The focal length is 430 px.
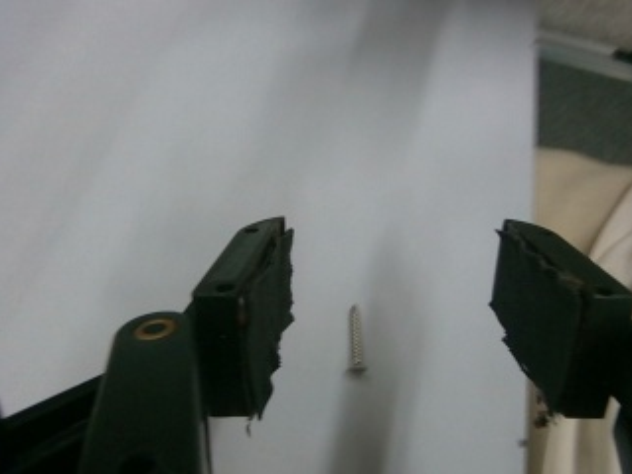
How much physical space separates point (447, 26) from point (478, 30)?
18mm

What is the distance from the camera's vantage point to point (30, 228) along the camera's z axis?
17.6cm

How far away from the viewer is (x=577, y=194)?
24.6 centimetres

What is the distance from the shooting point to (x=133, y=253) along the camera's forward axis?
17.2 cm

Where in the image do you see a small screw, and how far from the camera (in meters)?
(358,338), 0.157 meters

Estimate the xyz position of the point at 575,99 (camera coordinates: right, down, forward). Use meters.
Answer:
(0.688, -0.364, 1.074)

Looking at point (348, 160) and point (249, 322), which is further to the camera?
point (348, 160)

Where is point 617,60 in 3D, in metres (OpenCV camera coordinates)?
(0.850, -0.500, 1.131)

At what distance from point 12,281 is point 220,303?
0.443 feet

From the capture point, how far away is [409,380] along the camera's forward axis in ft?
0.50

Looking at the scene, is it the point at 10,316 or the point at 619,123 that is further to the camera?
the point at 619,123

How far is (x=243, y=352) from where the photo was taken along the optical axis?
0.07 metres

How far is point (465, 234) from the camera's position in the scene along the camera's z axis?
0.18 metres

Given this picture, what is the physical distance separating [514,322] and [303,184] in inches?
4.55

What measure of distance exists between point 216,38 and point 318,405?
181 millimetres

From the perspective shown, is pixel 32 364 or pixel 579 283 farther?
pixel 32 364

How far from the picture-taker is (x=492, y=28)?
22.7 centimetres

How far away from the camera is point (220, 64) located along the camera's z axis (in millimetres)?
213
